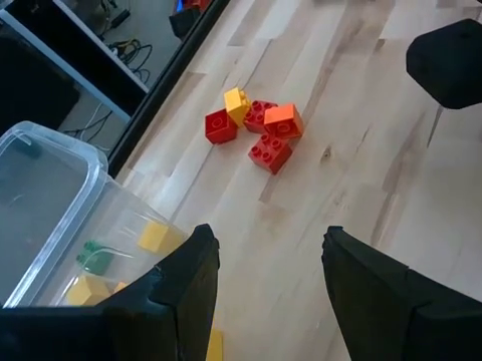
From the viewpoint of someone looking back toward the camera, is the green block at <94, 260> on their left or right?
Right
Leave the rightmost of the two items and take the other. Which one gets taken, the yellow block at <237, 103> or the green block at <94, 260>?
The green block
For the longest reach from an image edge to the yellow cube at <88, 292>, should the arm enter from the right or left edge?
Right
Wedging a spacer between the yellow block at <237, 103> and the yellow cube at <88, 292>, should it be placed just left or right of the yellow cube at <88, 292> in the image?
Right
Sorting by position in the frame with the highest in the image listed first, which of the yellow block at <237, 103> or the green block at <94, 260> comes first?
The yellow block
